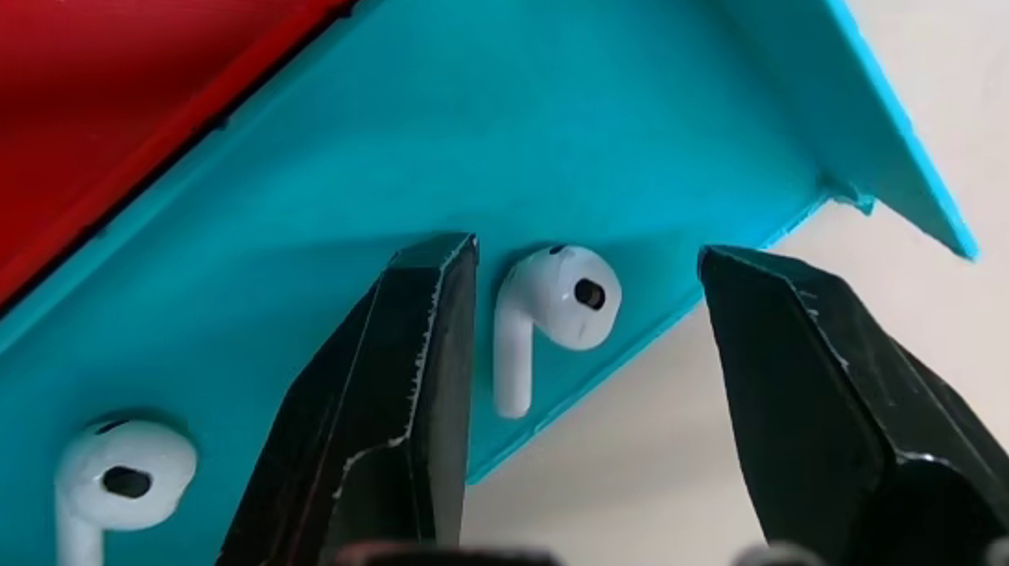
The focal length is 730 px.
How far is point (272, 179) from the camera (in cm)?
10.1
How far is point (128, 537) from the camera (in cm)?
11.5
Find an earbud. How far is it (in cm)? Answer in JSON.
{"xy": [563, 292], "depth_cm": 10.6}
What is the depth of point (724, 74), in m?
0.112
